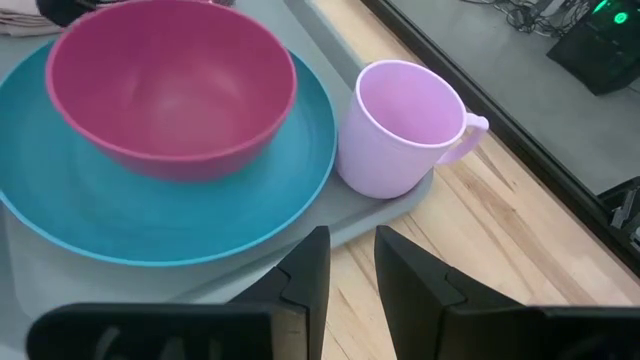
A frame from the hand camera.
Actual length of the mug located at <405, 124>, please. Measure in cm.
Around 11.4 cm.
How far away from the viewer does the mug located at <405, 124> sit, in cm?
Around 29.0 cm.
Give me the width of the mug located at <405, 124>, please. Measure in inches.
Around 3.2 in.
